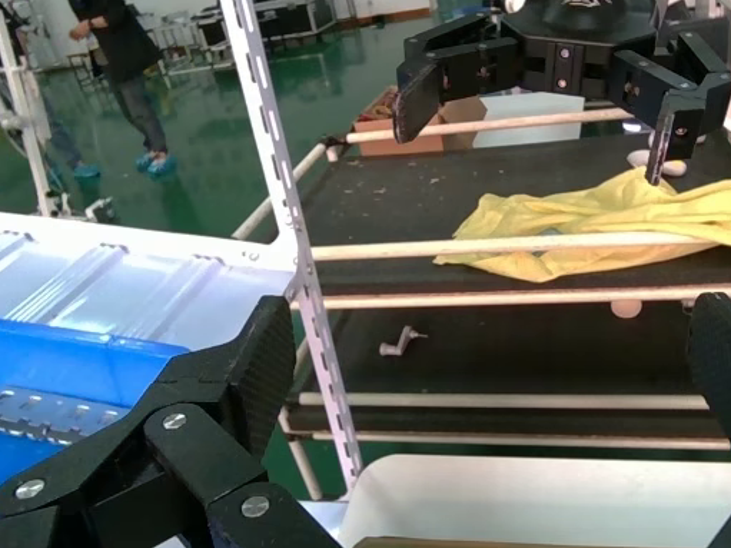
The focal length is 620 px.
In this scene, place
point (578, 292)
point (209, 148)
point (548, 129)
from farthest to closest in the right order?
point (209, 148)
point (548, 129)
point (578, 292)

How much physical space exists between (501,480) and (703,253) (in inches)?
24.41

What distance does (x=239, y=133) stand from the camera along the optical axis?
490.1 centimetres

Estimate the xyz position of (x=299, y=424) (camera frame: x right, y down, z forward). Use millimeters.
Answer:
(-139, 330, 1393)

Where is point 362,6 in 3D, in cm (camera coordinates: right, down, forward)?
(-1.1, -255.3, 601.9)

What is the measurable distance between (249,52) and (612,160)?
1.12 metres

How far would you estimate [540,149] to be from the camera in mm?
1625

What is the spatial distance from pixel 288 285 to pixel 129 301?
159 millimetres

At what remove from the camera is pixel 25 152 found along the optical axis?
394.8 cm

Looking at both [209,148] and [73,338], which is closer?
[73,338]

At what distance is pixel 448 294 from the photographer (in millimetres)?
1179

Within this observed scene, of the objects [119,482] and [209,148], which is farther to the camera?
[209,148]

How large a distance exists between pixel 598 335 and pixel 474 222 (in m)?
0.48

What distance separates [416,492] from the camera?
0.76 m

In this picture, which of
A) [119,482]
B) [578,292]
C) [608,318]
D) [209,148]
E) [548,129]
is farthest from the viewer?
[209,148]

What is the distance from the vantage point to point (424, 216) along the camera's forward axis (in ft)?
4.61

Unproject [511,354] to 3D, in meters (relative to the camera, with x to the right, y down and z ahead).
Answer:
(0.361, 0.198, 1.503)

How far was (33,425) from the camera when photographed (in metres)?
0.50

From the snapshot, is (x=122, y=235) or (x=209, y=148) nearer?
(x=122, y=235)

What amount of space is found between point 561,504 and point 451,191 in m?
0.93

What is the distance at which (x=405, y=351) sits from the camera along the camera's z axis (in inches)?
62.95

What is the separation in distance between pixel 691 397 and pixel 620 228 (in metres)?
0.46

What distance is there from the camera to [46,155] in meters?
4.09
